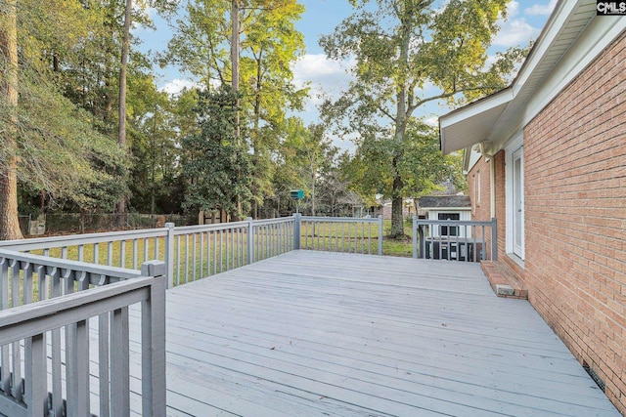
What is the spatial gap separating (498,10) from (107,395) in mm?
14151

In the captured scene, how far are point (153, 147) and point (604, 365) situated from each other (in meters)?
22.5

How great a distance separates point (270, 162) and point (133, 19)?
9.07m

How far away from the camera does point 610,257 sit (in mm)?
2002

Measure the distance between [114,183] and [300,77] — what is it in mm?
10692

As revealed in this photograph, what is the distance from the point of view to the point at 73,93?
15469mm

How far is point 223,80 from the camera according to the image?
17.2m

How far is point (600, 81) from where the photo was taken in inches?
85.7

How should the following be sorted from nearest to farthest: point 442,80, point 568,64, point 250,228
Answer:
point 568,64, point 250,228, point 442,80

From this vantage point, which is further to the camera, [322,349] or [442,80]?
[442,80]

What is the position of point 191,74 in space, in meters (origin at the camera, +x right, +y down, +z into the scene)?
(-6.54, -7.19, 17.66)

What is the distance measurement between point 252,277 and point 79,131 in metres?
7.40

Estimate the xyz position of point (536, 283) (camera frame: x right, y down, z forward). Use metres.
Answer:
(2.43, 0.82, 3.57)

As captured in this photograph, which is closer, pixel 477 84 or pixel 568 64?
pixel 568 64

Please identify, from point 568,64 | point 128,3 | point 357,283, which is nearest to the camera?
point 568,64

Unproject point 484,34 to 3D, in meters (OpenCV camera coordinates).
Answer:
(5.73, -5.81, 10.98)

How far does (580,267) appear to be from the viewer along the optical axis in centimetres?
244

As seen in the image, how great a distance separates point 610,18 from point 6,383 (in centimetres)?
413

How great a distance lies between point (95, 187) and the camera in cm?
1323

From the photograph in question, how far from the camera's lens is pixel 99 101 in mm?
16250

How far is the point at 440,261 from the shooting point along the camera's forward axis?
20.9ft

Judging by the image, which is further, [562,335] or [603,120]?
[562,335]

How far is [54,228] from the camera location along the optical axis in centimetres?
1498
